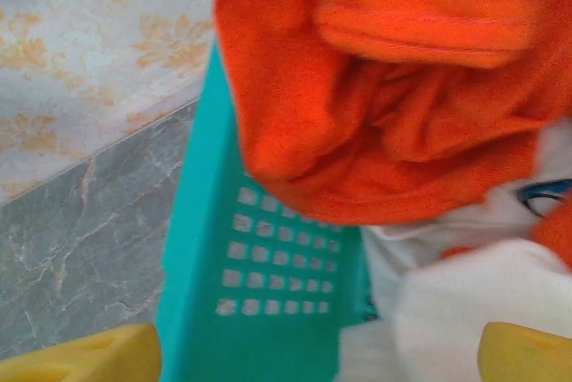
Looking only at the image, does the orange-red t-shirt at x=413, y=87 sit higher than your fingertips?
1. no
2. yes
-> 2. yes
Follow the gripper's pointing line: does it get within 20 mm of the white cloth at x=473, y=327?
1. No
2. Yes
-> 1. No
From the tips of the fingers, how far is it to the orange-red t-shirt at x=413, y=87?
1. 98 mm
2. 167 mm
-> 1. 98 mm
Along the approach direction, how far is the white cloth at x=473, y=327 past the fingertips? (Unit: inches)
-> 1.0 in
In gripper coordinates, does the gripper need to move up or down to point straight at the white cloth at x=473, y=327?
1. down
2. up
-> 1. down
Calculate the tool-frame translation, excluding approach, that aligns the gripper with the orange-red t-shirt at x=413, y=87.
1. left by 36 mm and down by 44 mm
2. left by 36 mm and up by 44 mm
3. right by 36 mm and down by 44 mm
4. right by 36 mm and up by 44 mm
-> 4. right by 36 mm and up by 44 mm
